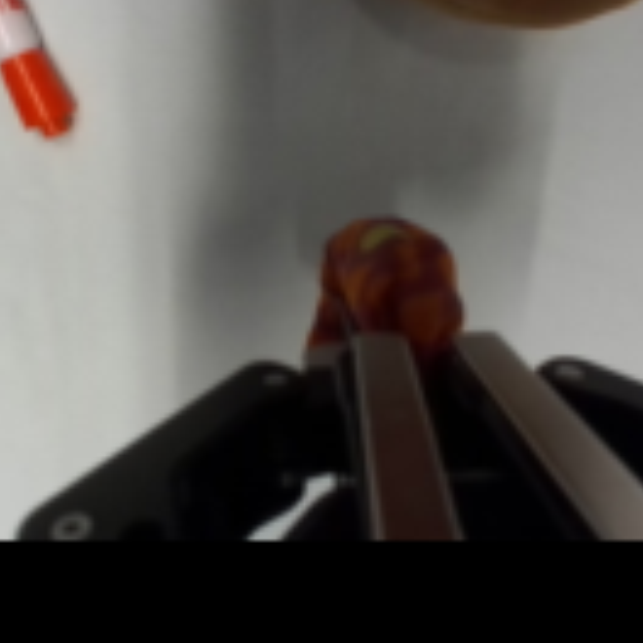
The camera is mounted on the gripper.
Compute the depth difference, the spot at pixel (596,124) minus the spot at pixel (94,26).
3 cm

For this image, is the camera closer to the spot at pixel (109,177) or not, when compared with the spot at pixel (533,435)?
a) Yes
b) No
b

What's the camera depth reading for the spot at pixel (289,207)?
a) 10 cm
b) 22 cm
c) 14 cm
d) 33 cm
b

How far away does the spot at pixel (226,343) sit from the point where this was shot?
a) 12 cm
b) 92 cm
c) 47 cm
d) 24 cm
d

